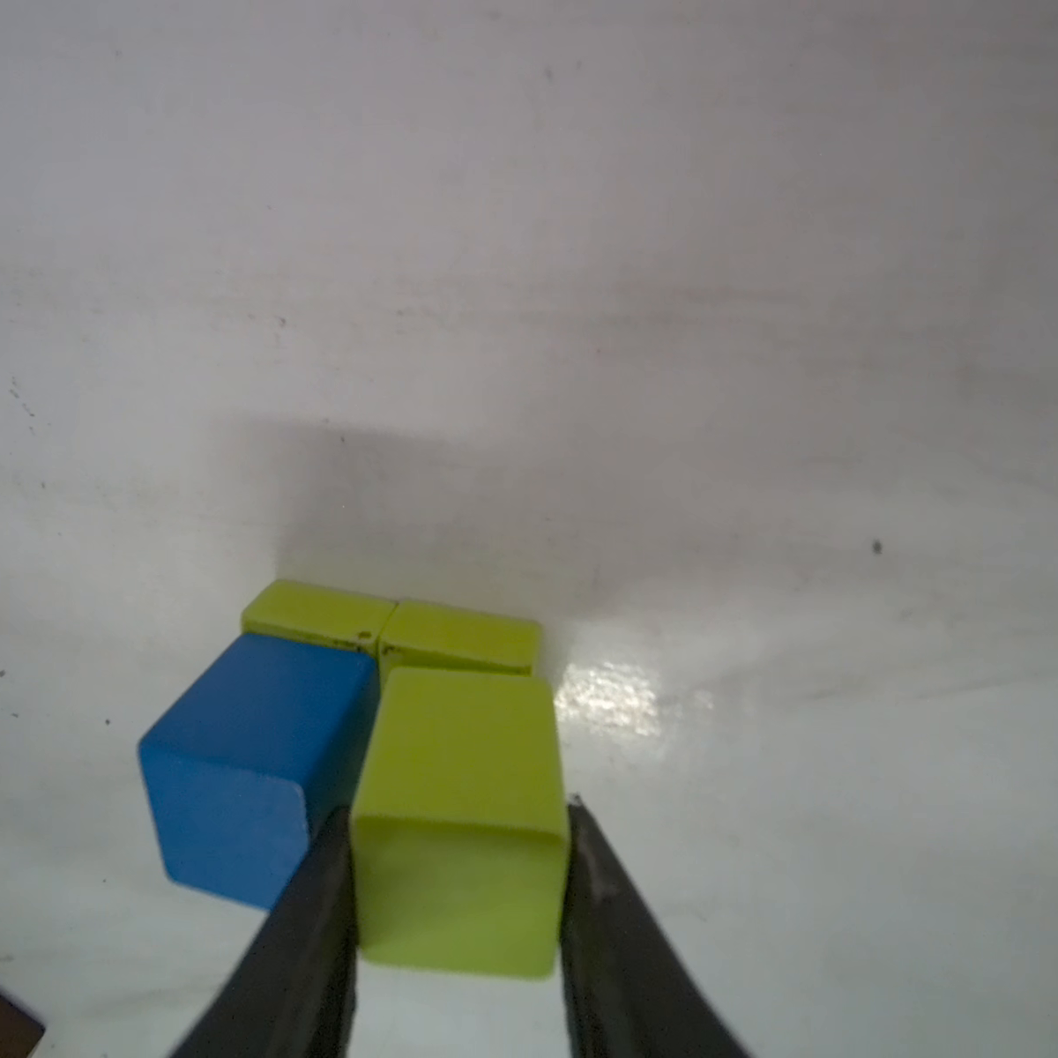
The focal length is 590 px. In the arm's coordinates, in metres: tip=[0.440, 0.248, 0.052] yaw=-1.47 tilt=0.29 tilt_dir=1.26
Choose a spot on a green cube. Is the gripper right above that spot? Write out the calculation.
Green cube: at (459, 826)
Where the gripper would land: (450, 841)
Error right in the image ≈ 0.005 m
Error up in the image ≈ 0.017 m
Image right, in the arm's axes = (cos(yaw), sin(yaw)) = (cos(-1.47), sin(-1.47)) = (0.101, -0.995)
Image up, in the arm's axes = (-sin(yaw), cos(yaw)) = (0.995, 0.101)
Move = error right * image right + error up * image up = 0.005 * (0.101, -0.995) + 0.017 * (0.995, 0.101) = (0.017, -0.003) m
Target = tip + move = (0.440, 0.248) + (0.017, -0.003) = (0.457, 0.245) m
Distance to move = sqrt(0.017^2 + (-0.003)^2) = 0.017 m
Lined up (within 0.02 m)? 0.017 < 0.02, so yes
